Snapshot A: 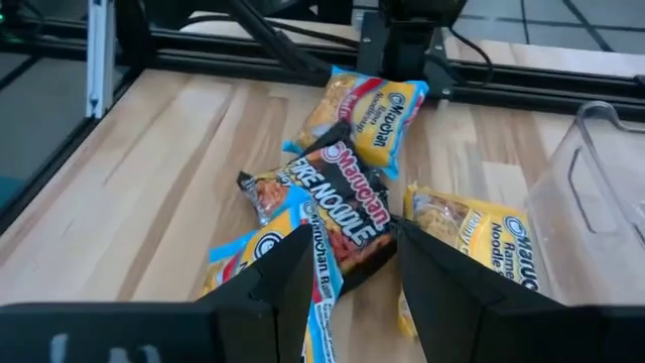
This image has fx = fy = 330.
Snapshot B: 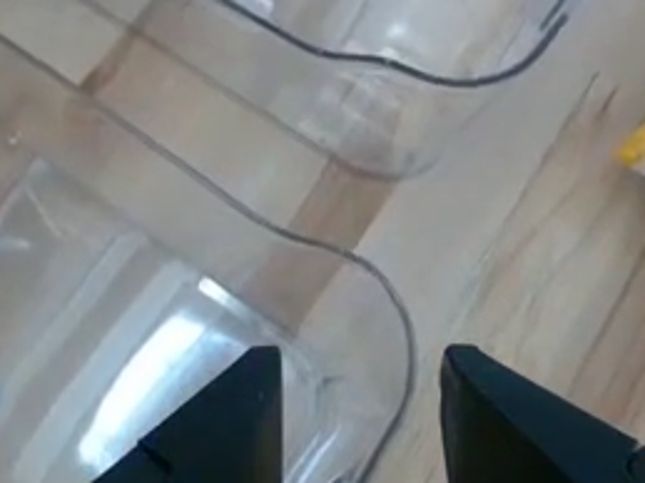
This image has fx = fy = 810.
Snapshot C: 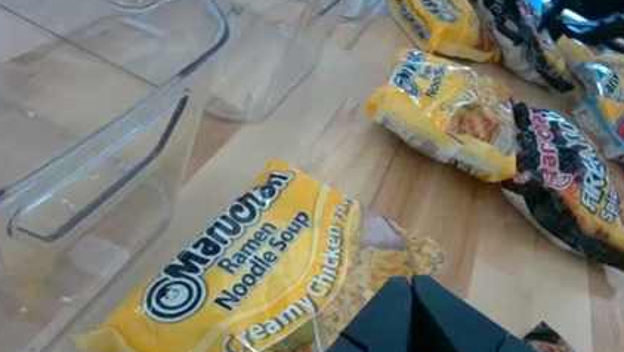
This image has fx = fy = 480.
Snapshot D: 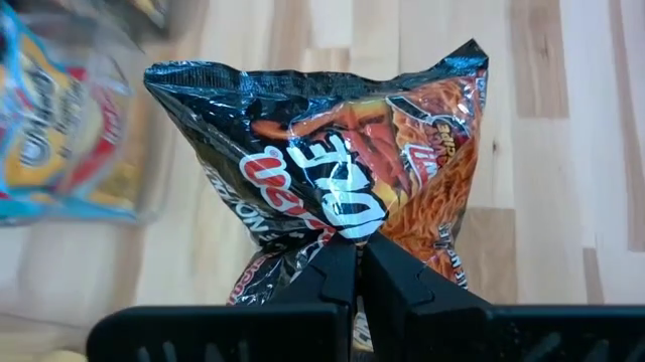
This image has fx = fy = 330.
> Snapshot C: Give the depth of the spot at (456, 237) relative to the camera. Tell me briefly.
I'd say 309 mm.
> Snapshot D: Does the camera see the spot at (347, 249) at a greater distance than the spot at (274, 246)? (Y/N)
N.
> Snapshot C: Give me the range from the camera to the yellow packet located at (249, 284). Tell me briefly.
It's roughly 201 mm from the lens.
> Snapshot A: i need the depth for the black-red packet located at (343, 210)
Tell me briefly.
Approximately 265 mm.
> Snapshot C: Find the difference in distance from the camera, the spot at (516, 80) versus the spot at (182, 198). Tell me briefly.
Roughly 264 mm.
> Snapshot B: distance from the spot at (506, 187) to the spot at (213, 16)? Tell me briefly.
It's about 145 mm.
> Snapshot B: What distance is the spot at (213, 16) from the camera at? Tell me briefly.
About 347 mm from the camera.
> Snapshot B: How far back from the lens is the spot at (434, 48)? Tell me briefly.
About 352 mm.
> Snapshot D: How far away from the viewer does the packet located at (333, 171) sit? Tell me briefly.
Its depth is about 101 mm.
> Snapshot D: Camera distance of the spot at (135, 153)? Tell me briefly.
It's about 287 mm away.
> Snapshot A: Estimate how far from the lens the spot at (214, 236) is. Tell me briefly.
Maybe 298 mm.
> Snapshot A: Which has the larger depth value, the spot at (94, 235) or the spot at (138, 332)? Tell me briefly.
That would be the spot at (94, 235).
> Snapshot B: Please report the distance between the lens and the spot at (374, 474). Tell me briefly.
It's roughly 297 mm from the lens.
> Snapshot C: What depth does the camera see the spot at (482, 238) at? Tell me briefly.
Its depth is about 316 mm.
